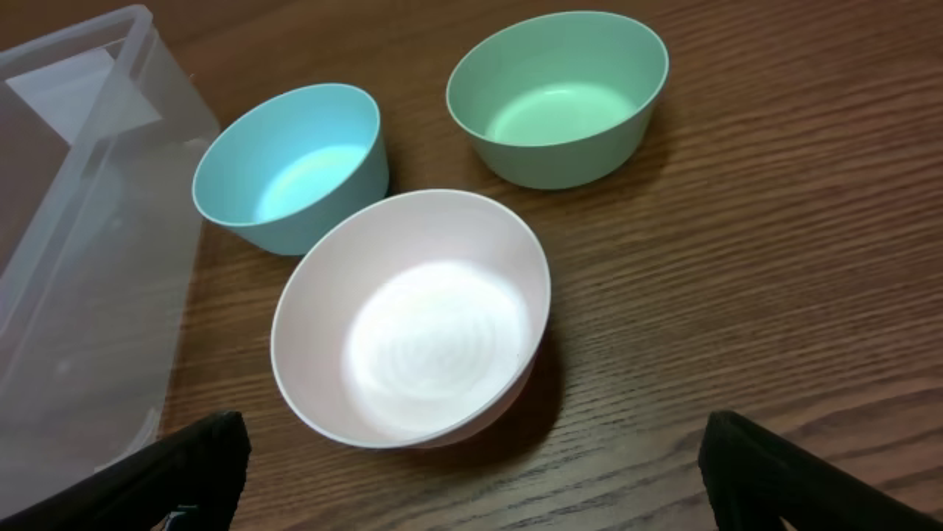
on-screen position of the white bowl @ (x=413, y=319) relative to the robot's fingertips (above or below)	above
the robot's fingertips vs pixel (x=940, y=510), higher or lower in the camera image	higher
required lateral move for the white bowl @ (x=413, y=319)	left
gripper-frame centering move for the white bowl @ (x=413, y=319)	0.028 m left, then 0.054 m down
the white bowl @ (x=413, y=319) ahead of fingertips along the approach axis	0.134 m
